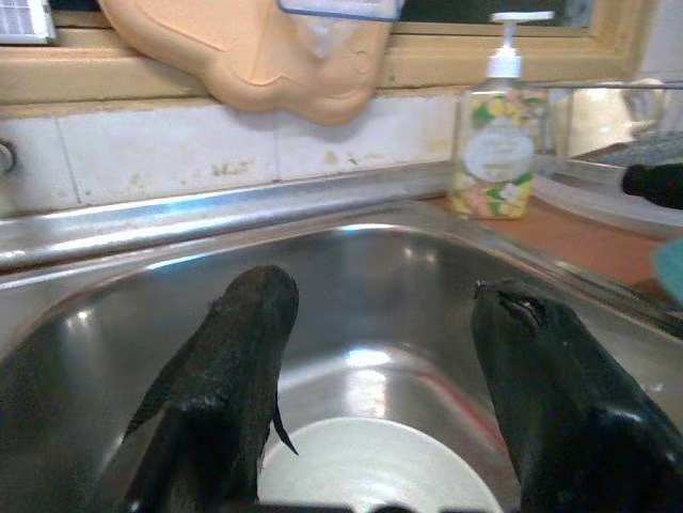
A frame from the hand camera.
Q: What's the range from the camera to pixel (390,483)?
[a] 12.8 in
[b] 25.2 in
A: [a] 12.8 in
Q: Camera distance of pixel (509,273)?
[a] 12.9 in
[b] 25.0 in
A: [a] 12.9 in
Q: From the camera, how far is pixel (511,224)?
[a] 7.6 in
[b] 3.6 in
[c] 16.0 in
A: [c] 16.0 in
